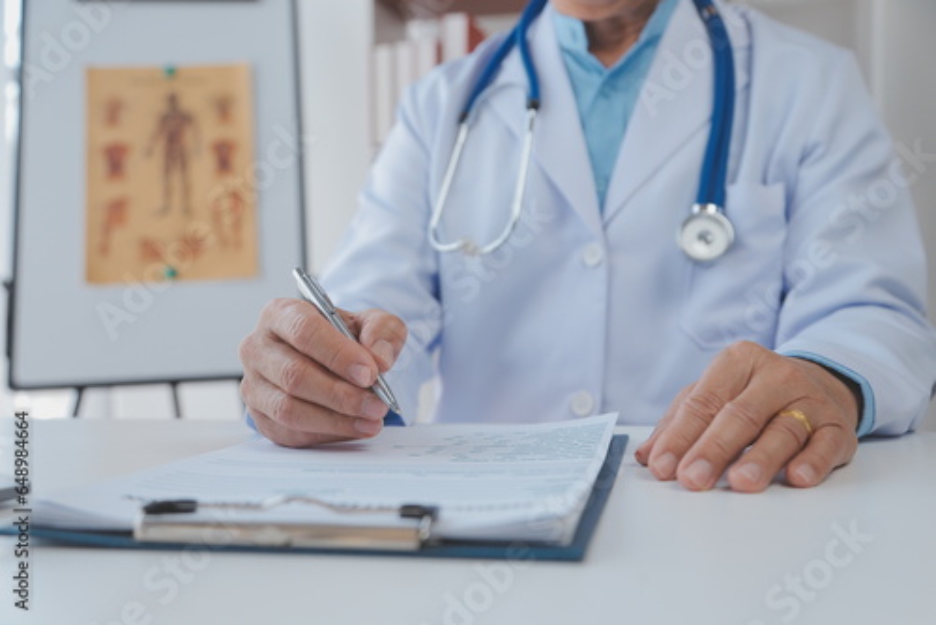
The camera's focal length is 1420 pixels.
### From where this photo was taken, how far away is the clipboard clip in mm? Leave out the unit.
508

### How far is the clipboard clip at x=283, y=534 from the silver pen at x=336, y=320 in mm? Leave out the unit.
215

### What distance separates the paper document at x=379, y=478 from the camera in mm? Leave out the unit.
578

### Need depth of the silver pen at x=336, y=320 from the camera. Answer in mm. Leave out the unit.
709

